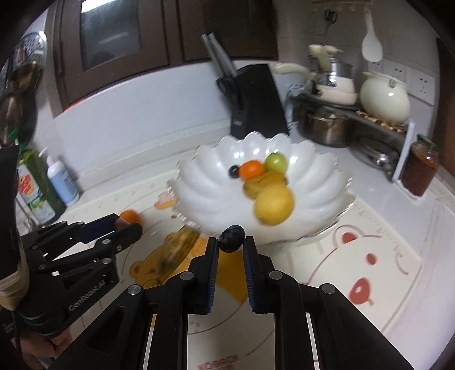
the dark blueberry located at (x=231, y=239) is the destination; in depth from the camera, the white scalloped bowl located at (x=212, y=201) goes closer
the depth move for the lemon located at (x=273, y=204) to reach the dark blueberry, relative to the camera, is closer
